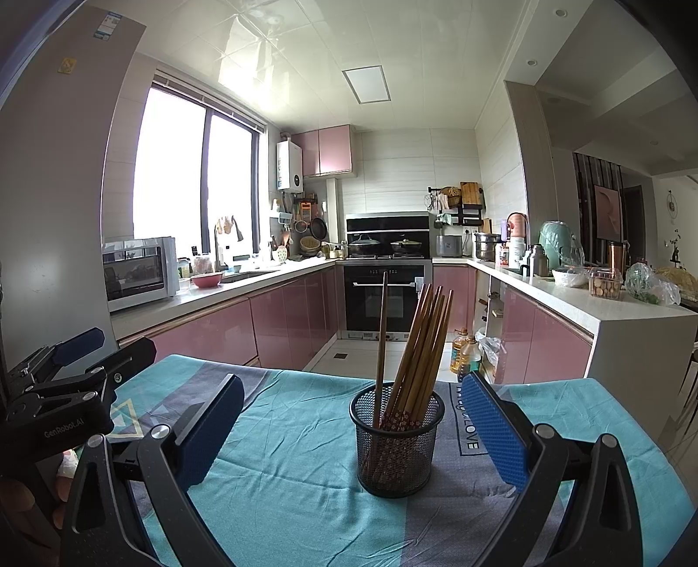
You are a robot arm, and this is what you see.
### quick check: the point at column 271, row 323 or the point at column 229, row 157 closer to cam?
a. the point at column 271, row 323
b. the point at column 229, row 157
a

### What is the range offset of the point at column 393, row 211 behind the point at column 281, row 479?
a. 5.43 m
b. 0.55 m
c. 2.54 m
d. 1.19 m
c

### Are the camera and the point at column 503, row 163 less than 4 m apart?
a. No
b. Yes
b

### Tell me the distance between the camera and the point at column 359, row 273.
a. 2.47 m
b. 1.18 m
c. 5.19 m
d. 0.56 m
a

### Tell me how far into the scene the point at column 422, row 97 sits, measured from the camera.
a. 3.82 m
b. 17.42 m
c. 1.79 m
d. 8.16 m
c

